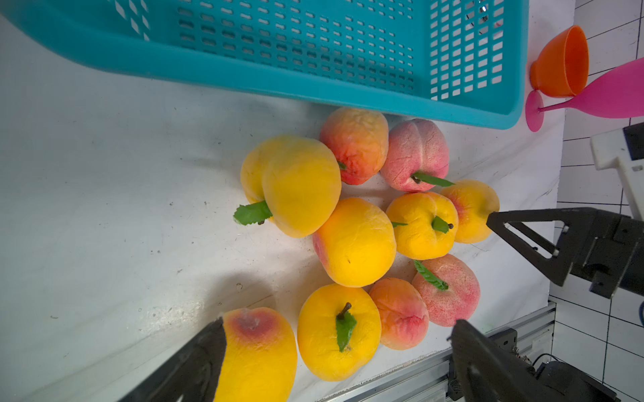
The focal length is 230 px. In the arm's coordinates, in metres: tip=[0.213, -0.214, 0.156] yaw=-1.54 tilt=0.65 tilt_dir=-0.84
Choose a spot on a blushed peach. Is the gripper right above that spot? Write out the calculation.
Blushed peach: at (399, 302)
Going straight down, the gripper lands at: (257, 248)
Offset right in the image: about 0.127 m
Offset up in the image: about -0.057 m
Image right, in the arm's axes = (cos(yaw), sin(yaw)) = (cos(-1.54), sin(-1.54)) = (0.031, -1.000)
Image up, in the arm's axes = (-sin(yaw), cos(yaw)) = (1.000, 0.031)
Move = offset right * image right + offset up * image up = 0.127 * (0.031, -1.000) + (-0.057) * (1.000, 0.031) = (-0.053, -0.129) m
Goal = tip + move = (0.213, -0.214) + (-0.053, -0.129) = (0.160, -0.343) m
Length of the move = sqrt((-0.053)^2 + (-0.129)^2) = 0.139 m
Lined up (within 0.02 m)? 0.139 >= 0.02, so no
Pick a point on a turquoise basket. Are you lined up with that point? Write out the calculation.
Turquoise basket: at (430, 59)
Going straight down, the gripper lands at: (257, 248)
Offset right in the image: about 0.215 m
Offset up in the image: about 0.205 m
Image right, in the arm's axes = (cos(yaw), sin(yaw)) = (cos(-1.54), sin(-1.54)) = (0.031, -1.000)
Image up, in the arm's axes = (-sin(yaw), cos(yaw)) = (1.000, 0.031)
Move = offset right * image right + offset up * image up = 0.215 * (0.031, -1.000) + 0.205 * (1.000, 0.031) = (0.212, -0.209) m
Goal = tip + move = (0.213, -0.214) + (0.212, -0.209) = (0.425, -0.423) m
Length of the move = sqrt(0.212^2 + (-0.209)^2) = 0.298 m
Lined up (within 0.02 m)? 0.298 >= 0.02, so no
